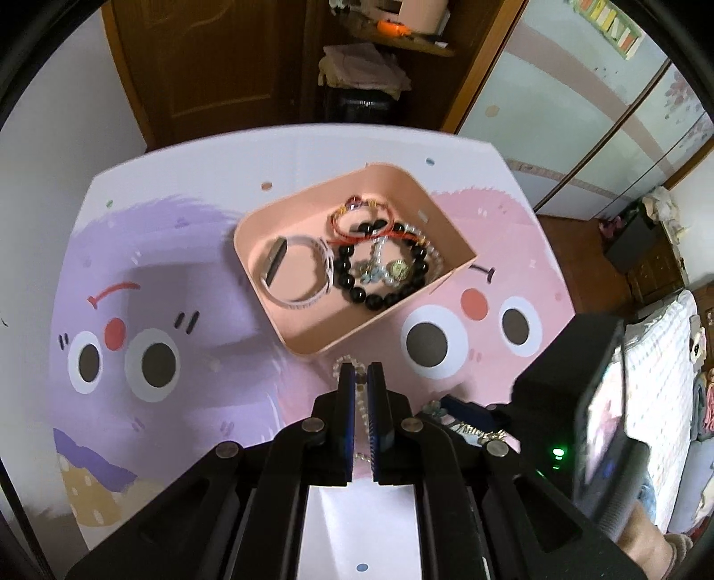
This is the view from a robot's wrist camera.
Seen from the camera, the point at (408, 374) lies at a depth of 0.23 meters.
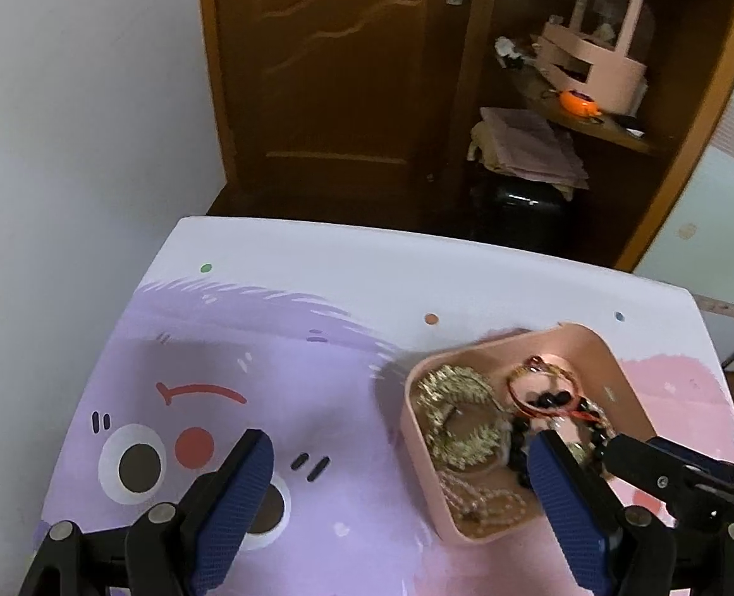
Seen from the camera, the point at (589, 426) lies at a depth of 0.26 meters.
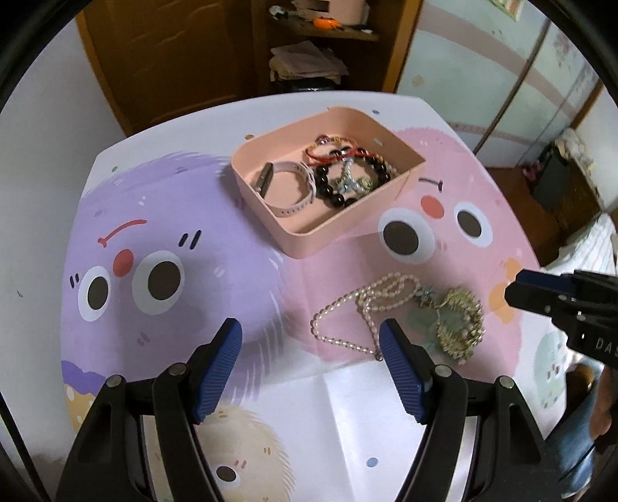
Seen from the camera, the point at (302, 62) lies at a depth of 0.75 meters.
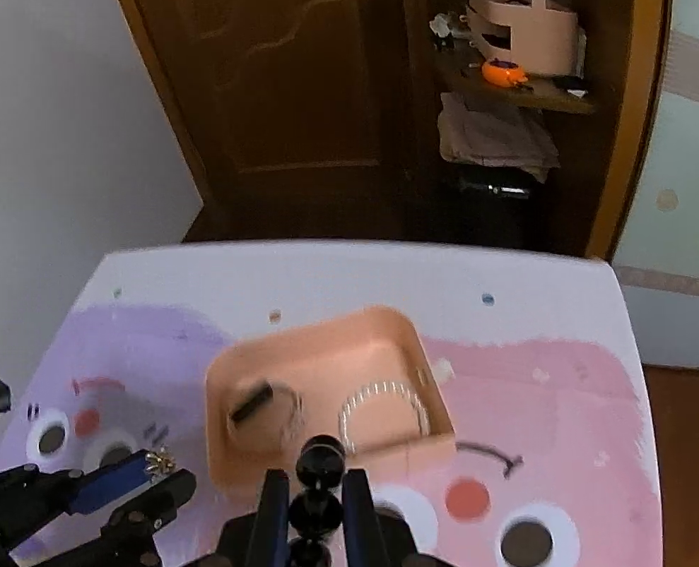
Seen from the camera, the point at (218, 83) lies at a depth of 1.32 meters.
